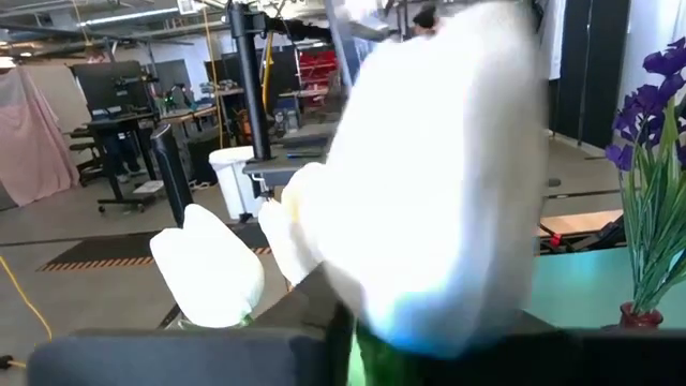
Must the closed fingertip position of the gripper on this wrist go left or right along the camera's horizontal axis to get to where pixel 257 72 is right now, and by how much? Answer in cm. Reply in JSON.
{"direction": "left", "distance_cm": 24.2}

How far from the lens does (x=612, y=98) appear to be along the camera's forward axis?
3321 millimetres

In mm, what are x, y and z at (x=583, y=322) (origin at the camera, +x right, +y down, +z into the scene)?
(321, 170, 464)

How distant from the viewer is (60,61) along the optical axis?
4.314 metres

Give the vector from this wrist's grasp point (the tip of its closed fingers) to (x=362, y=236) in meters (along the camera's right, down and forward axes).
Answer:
(-0.007, -0.011, -0.043)

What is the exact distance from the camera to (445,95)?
0.057 m

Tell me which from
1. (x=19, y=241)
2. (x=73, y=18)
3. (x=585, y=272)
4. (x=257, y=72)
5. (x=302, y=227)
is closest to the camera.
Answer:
(x=302, y=227)

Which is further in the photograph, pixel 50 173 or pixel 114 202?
pixel 50 173

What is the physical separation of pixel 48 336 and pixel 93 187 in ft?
10.753

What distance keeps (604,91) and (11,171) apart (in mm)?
6620

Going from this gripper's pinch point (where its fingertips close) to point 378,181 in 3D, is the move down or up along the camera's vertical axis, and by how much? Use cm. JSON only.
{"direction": "up", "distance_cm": 2.2}

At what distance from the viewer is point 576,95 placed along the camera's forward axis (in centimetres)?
377.9

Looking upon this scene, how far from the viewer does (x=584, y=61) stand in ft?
11.770

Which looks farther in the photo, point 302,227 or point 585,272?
point 585,272

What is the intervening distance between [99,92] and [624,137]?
13.184 ft

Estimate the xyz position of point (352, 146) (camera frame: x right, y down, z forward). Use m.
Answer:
(0.001, -0.010, 0.068)

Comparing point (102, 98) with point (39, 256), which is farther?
point (102, 98)

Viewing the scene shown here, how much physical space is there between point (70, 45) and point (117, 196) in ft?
7.423

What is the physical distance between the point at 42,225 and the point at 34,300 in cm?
170.4

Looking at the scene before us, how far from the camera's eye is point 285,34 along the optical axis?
93.2 centimetres

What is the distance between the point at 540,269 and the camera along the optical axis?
0.559 meters

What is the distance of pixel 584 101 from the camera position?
144.39 inches

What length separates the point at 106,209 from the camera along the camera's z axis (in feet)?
12.320

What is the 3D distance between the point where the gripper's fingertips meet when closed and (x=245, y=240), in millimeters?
2732

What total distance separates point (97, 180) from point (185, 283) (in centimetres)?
580.4

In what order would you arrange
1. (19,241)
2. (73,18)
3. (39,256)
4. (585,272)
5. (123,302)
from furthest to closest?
(73,18)
(19,241)
(39,256)
(123,302)
(585,272)

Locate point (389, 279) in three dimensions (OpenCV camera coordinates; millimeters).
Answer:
(8, 15, 63)
